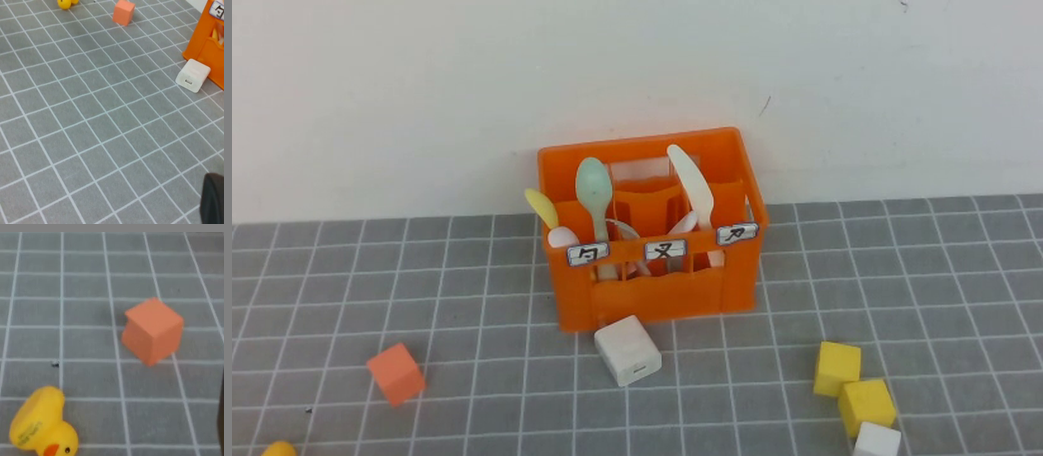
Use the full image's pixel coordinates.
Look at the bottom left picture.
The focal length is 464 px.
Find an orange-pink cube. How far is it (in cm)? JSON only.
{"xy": [151, 330], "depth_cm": 38.5}
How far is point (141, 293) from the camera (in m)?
0.48
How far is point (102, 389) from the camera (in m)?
0.39
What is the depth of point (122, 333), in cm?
43.6
